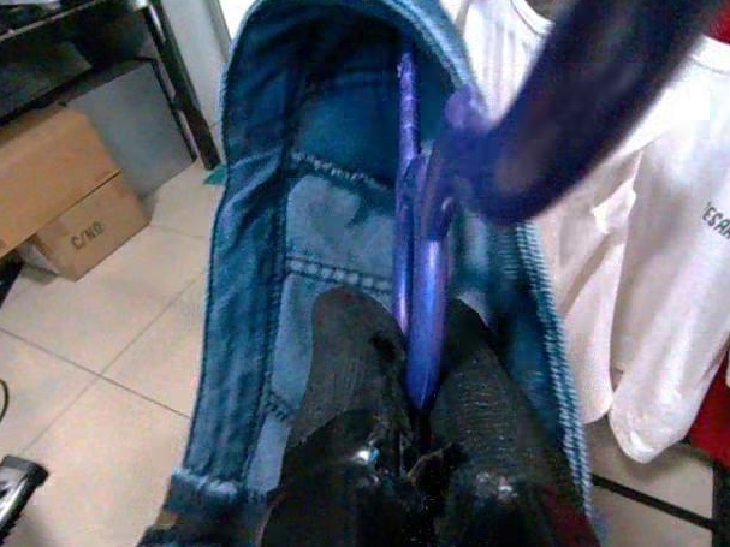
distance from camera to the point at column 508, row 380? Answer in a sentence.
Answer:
I'd estimate 6.9 centimeters.
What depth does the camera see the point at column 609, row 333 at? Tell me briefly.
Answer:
Maybe 56.7 centimeters.
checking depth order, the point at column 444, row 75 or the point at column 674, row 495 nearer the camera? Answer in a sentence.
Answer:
The point at column 444, row 75 is nearer the lens.
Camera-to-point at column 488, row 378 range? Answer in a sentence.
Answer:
It's roughly 6.9 centimeters from the lens.
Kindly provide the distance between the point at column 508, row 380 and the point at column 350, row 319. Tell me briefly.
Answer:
About 2.6 centimeters, straight-line.
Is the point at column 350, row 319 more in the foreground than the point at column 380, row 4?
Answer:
yes
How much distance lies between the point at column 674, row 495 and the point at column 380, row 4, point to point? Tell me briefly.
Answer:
93.3 centimeters
